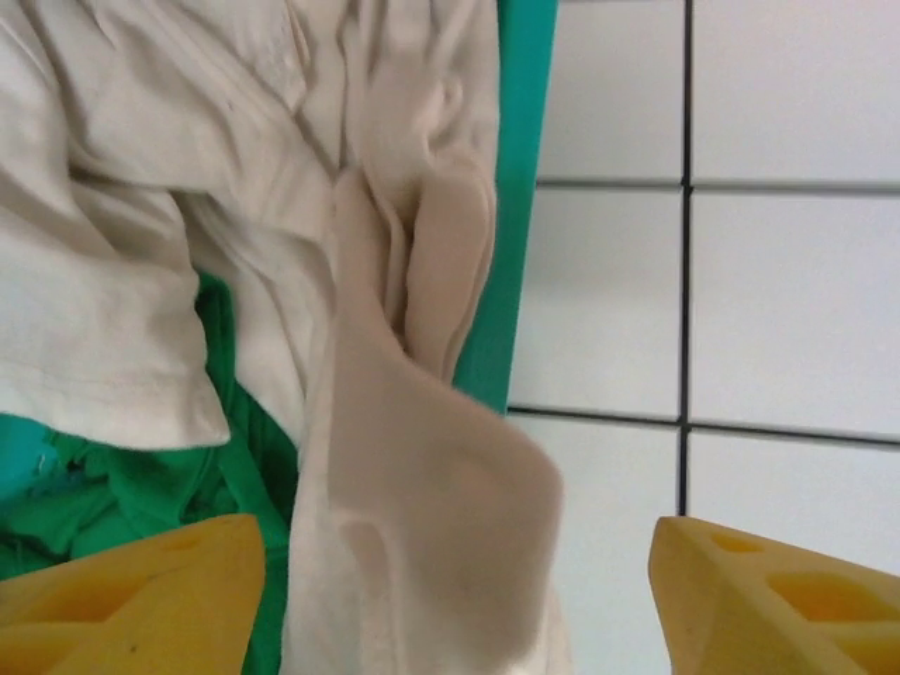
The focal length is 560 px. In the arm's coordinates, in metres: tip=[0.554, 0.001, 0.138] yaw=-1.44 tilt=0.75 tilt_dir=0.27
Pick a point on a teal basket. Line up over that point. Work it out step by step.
Teal basket: at (20, 439)
Where the gripper would land: (497, 519)
Error right in the picture ≈ -0.199 m
Error up in the picture ≈ 0.032 m
Picture right, in the arm's axes = (cos(yaw), sin(yaw)) = (cos(-1.44), sin(-1.44)) = (0.130, -0.991)
Picture up, in the arm's axes = (-sin(yaw), cos(yaw)) = (0.991, 0.130)
Move = error right * picture right + error up * picture up = -0.199 * (0.130, -0.991) + 0.032 * (0.991, 0.130) = (0.006, 0.201) m
Target = tip + move = (0.554, 0.001) + (0.006, 0.201) = (0.560, 0.202) m
Length of the move = sqrt(0.006^2 + 0.201^2) = 0.201 m
Lined up before moving (within 0.02 m)? 0.201 >= 0.02, so no
